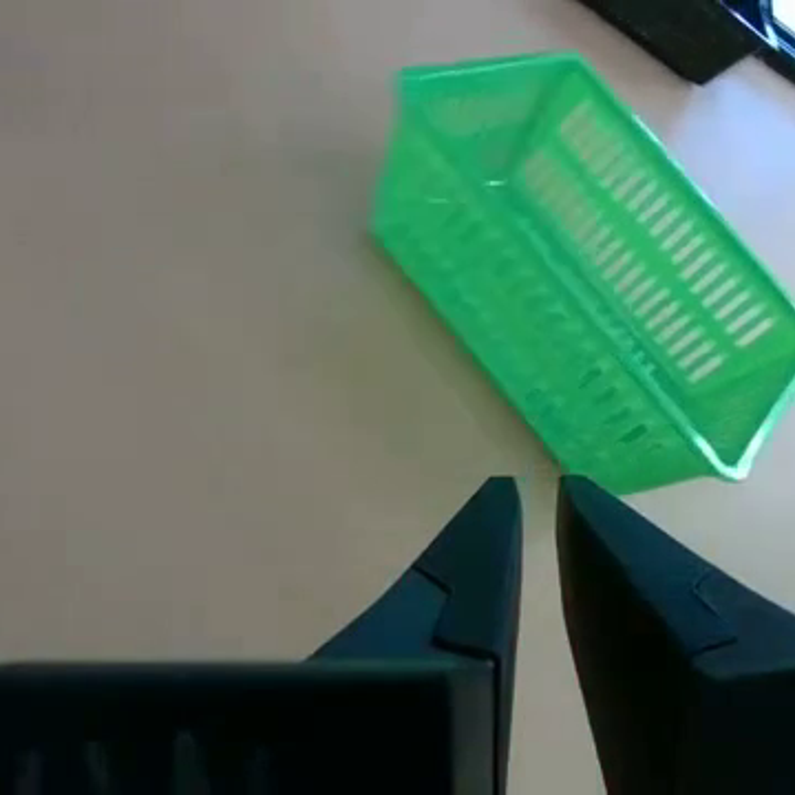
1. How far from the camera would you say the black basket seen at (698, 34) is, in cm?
47 centimeters
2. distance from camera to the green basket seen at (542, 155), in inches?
12 inches
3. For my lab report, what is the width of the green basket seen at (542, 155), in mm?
152 millimeters
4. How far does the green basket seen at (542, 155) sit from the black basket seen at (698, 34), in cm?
25 centimeters
